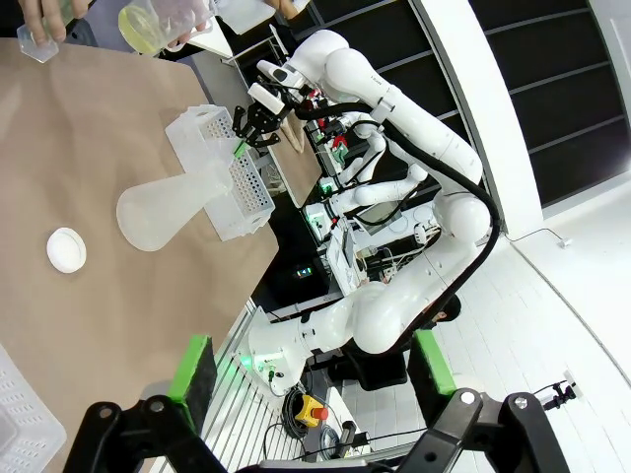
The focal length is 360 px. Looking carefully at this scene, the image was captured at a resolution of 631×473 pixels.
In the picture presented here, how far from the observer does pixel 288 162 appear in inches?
78.00

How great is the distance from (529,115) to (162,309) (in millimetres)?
5348

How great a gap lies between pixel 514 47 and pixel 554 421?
462.1cm

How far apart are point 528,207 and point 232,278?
5085 mm

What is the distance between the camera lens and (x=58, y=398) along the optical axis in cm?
27.1

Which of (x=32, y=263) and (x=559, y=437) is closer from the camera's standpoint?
(x=32, y=263)

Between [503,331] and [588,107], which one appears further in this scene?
[588,107]

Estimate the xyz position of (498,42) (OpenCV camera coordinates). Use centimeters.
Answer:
(256.8, -278.1, 393.0)

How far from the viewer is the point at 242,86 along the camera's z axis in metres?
4.488

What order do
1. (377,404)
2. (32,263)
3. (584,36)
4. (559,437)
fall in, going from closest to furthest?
(32,263) → (559,437) → (377,404) → (584,36)

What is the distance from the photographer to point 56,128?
38.1 cm

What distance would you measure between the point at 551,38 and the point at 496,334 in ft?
13.950

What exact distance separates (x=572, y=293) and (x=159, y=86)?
396.3cm

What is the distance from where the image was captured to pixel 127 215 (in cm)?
48.3

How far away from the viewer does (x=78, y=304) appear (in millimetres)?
346

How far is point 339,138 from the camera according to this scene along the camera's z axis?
4.213 metres

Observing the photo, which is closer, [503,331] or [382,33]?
[503,331]

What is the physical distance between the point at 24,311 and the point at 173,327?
0.245 meters

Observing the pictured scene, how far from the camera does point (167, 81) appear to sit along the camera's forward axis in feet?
2.405

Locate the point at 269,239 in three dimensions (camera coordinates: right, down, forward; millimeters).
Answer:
(-121, -8, 974)

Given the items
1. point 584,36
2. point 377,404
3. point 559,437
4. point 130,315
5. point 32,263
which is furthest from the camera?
point 584,36

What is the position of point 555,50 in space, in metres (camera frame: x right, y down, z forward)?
(3.525, -2.801, 3.777)

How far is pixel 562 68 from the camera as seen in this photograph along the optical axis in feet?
12.626
